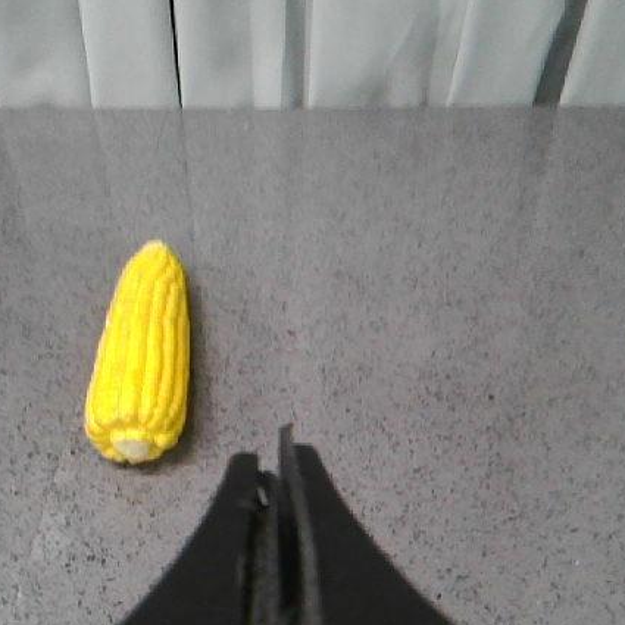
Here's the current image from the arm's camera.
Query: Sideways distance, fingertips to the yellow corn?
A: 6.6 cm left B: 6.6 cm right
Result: A
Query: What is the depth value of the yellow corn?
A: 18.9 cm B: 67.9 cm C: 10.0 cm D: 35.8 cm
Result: D
